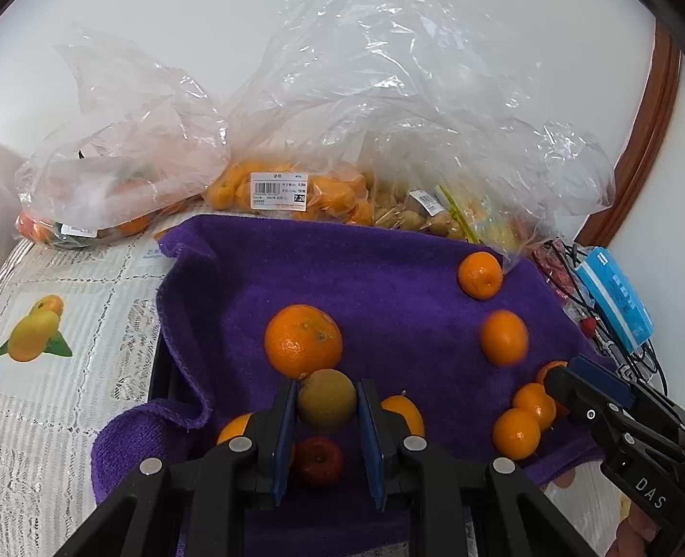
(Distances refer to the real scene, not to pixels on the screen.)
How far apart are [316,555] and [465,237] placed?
0.309 m

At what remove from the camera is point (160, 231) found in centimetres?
23.0

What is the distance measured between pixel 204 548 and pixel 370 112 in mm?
260

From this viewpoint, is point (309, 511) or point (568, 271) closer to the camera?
point (309, 511)

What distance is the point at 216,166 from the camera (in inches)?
6.24

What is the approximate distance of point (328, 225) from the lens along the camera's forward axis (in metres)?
0.227

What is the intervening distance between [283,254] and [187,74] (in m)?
0.150

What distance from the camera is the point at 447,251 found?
26.1 centimetres

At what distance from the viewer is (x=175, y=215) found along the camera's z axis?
0.826 ft

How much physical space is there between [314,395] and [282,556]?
6.6 centimetres

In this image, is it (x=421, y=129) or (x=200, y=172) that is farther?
(x=421, y=129)

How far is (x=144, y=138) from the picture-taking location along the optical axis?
0.481ft

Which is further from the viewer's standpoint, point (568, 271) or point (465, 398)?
point (568, 271)

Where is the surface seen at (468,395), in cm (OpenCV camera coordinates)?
(8.7, 7.7, 17.8)

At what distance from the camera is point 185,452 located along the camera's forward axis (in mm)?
98

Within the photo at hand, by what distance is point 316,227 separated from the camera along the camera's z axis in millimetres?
224

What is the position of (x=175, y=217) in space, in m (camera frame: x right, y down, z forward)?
(-0.158, -0.063, 0.250)
